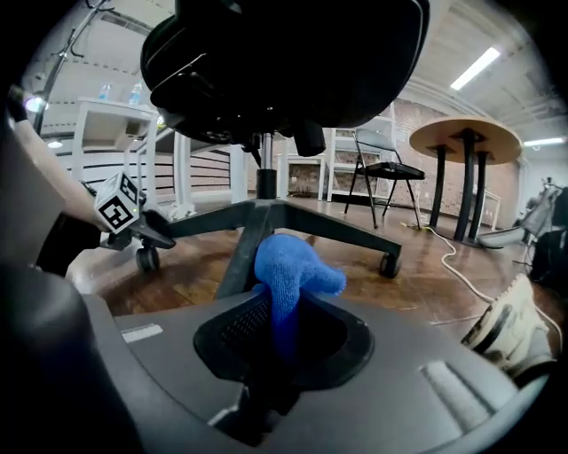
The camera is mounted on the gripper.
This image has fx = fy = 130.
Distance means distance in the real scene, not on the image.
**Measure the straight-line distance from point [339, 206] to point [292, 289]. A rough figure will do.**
~172 centimeters.

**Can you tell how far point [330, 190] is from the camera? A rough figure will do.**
~200 centimeters.

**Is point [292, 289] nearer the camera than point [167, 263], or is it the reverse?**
Point [292, 289].

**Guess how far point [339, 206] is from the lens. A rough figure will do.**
~165 centimeters.

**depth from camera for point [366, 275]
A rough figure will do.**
~30 centimeters.

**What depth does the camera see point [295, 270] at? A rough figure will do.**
~9 centimeters.

